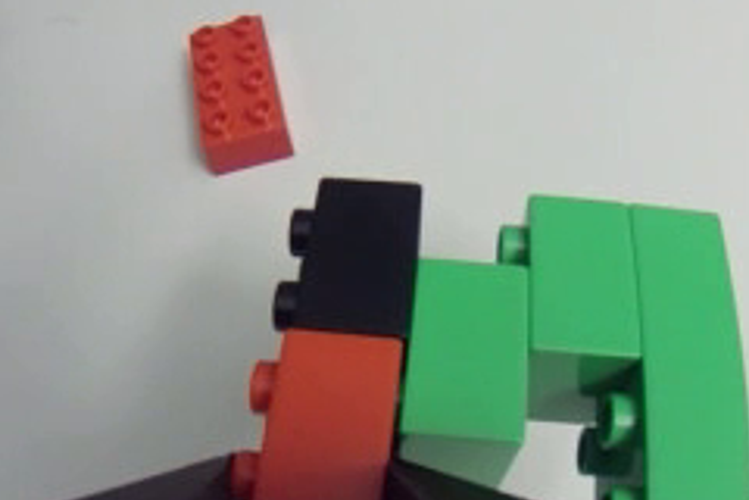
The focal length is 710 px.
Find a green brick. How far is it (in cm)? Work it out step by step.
Pixel: (463, 389)
Endpoints: (407, 365), (525, 377)
Size in pixels = √((525 − 407)² + (377 − 365)²) = 119 px
Actual size ≈ 1.8 cm
Distance = focal length × actual size / size in pixels = 710 × 1.8 / 119 = 10.7 cm
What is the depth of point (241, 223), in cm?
25.5
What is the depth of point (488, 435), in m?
0.101
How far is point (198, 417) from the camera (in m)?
0.226
